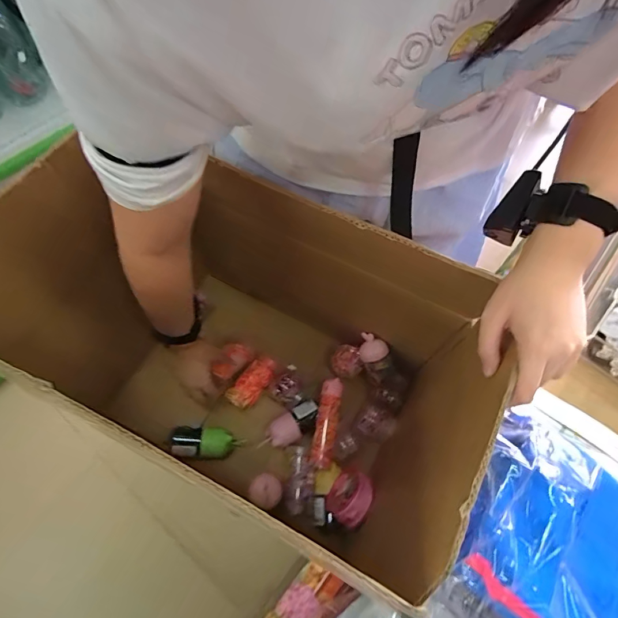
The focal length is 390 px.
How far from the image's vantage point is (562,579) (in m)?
0.334

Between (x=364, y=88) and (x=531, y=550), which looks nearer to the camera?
(x=364, y=88)

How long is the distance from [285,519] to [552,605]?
1.424 ft

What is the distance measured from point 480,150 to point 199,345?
1.604ft

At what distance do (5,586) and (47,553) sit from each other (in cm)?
13.1

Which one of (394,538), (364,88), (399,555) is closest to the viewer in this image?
(364,88)

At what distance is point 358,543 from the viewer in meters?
0.528

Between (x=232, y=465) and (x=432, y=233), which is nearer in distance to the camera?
(x=432, y=233)

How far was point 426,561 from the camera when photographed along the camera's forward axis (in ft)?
0.960

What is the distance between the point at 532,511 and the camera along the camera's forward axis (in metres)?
0.331

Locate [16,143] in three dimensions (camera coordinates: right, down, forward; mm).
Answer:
(-707, -399, 933)

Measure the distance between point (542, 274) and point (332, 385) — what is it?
0.432 metres

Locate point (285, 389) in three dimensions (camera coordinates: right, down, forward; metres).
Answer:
(-0.044, 0.153, 0.729)

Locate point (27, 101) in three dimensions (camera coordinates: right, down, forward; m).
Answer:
(-0.703, -0.517, 0.963)

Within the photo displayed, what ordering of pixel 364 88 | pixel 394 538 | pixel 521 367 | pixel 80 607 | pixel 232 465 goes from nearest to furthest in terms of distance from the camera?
pixel 364 88, pixel 521 367, pixel 394 538, pixel 232 465, pixel 80 607

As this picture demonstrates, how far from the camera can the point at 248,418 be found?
775 mm

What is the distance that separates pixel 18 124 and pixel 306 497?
110.1 centimetres

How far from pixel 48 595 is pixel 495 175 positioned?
180.6 cm

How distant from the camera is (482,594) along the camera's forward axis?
0.320 meters

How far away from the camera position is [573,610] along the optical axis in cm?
32.7

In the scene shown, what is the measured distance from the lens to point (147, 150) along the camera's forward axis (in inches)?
10.48

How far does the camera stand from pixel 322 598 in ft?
2.689

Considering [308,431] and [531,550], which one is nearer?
[531,550]
